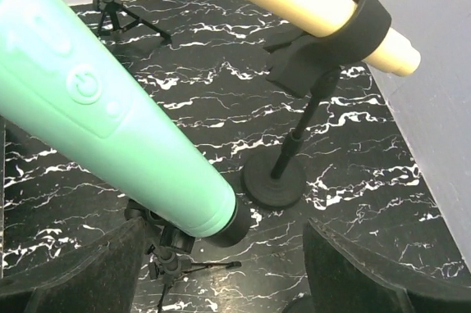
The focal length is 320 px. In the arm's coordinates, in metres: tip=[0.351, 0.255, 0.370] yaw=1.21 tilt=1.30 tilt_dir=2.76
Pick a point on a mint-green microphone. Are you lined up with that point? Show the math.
Mint-green microphone: at (37, 65)
Spot straight below the gripper: (222, 227)
Offset right in the picture ≈ -0.050 m
Offset up in the picture ≈ 0.011 m
Picture right, in the arm's axes = (cos(yaw), sin(yaw)) = (cos(1.21), sin(1.21)) = (0.353, 0.936)
Picture up, in the arm's axes = (-sin(yaw), cos(yaw)) = (-0.936, 0.353)
Move = offset right * picture right + offset up * picture up = -0.050 * (0.353, 0.936) + 0.011 * (-0.936, 0.353) = (-0.028, -0.043) m
New position = tip + move = (0.351, 0.255) + (-0.028, -0.043) = (0.323, 0.212) m
Length of the move = sqrt((-0.028)^2 + (-0.043)^2) = 0.051 m
Lined up (within 0.02 m)? 0.051 >= 0.02, so no
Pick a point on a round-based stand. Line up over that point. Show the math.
Round-based stand: at (273, 194)
Spot straight below the gripper: (222, 227)
Offset right in the picture ≈ 0.109 m
Offset up in the picture ≈ 0.160 m
Picture right, in the arm's axes = (cos(yaw), sin(yaw)) = (cos(1.21), sin(1.21)) = (0.353, 0.936)
Picture up, in the arm's axes = (-sin(yaw), cos(yaw)) = (-0.936, 0.353)
Move = offset right * picture right + offset up * picture up = 0.109 * (0.353, 0.936) + 0.160 * (-0.936, 0.353) = (-0.111, 0.159) m
New position = tip + move = (0.351, 0.255) + (-0.111, 0.159) = (0.240, 0.414) m
Length of the move = sqrt((-0.111)^2 + 0.159^2) = 0.194 m
Lined up to begin with (within 0.02 m)? 0.194 >= 0.02, so no
